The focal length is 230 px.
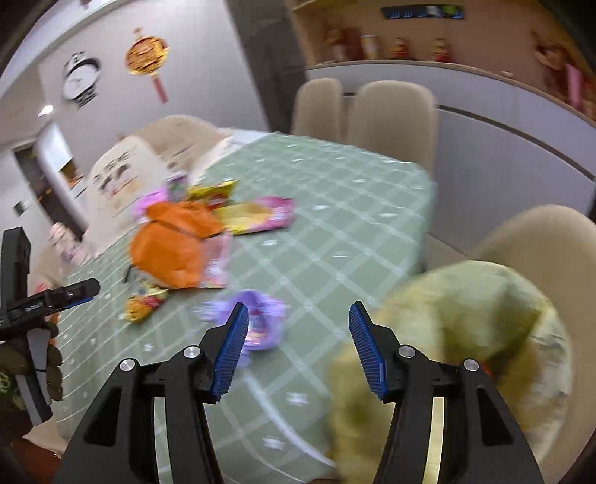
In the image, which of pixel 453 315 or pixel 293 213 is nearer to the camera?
pixel 453 315

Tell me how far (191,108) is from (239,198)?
6.068 ft

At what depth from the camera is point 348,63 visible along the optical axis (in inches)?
36.63

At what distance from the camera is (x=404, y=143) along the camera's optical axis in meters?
0.690

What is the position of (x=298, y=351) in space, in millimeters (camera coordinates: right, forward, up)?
(0, 216, -102)

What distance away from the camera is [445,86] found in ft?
2.037

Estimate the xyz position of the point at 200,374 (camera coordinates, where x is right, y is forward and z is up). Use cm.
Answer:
(-3.4, 6.6, -4.2)

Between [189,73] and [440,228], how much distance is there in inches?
89.72

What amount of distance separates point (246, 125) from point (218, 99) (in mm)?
400

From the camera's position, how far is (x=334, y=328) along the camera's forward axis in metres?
0.224

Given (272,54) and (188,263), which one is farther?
(272,54)

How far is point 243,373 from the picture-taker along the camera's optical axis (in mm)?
210

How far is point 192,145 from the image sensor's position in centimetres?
73.7

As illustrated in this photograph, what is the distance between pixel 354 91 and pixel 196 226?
120.9 cm

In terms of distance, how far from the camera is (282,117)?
1.794 metres

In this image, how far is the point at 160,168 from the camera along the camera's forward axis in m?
0.525

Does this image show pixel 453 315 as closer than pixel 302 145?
Yes
